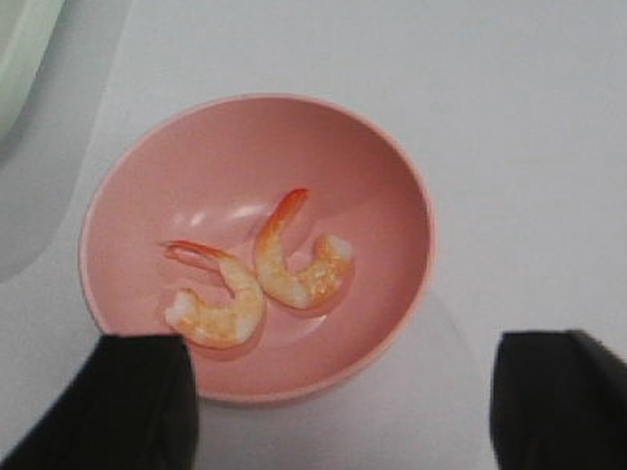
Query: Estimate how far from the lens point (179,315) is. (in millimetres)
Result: 321 mm
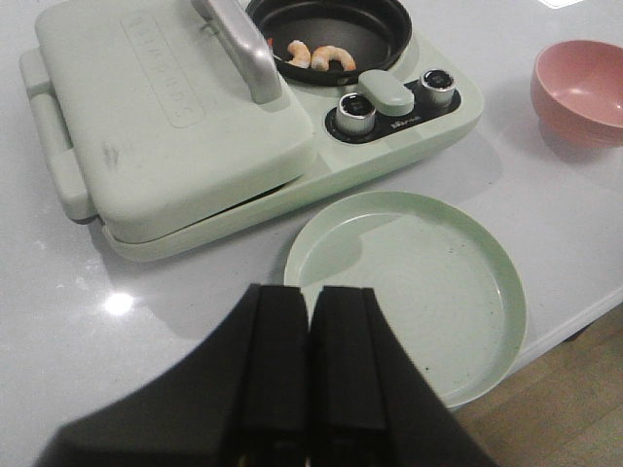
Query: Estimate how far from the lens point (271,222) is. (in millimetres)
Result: 425 mm
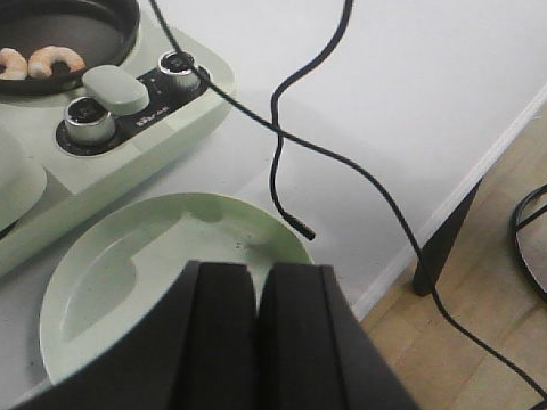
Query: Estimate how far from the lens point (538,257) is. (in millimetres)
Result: 1417 mm
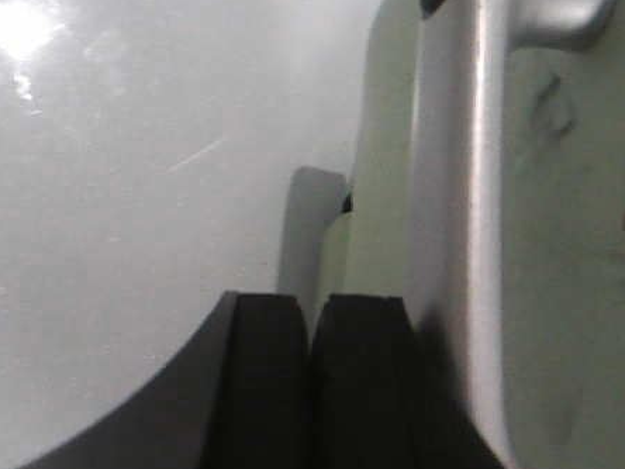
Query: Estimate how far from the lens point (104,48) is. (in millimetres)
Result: 338 mm
